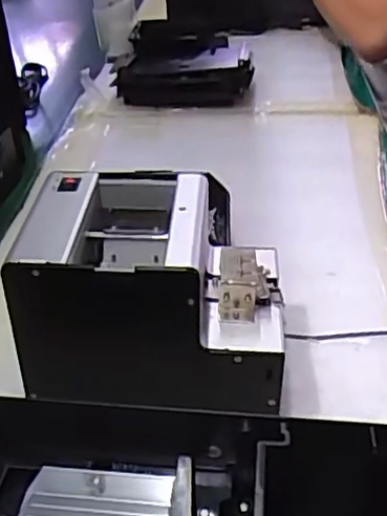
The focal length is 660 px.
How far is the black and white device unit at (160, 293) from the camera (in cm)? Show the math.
Edges: (4, 295), (281, 295)
Actual size ≈ 20.2 cm
Apparent size = 281 − 4 = 277 px
Depth = focal length × actual size / apparent size = 660 × 20.2 / 277 = 48.1 cm
